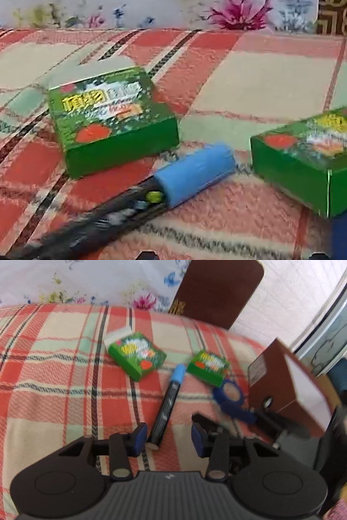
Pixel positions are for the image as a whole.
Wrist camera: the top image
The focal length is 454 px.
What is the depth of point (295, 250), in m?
0.172
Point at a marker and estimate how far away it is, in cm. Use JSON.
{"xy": [138, 206], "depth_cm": 17.9}
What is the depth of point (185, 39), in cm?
32.4
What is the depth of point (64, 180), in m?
0.204
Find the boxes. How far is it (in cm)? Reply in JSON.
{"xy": [113, 121], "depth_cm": 21.4}
